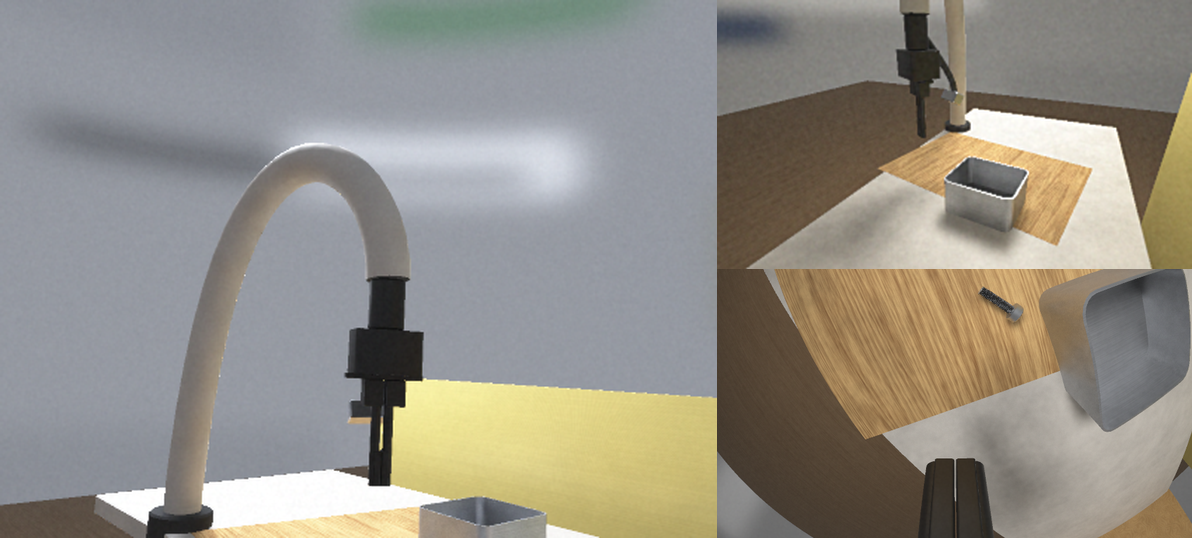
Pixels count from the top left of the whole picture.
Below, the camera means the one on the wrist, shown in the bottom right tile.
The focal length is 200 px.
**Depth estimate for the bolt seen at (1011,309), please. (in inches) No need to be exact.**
5 inches

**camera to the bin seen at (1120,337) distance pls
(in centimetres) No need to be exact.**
15 centimetres

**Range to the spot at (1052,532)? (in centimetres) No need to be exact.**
36 centimetres

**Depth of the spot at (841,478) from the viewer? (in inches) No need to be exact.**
64 inches

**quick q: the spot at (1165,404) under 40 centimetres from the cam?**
Yes

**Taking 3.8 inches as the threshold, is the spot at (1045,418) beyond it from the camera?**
Yes

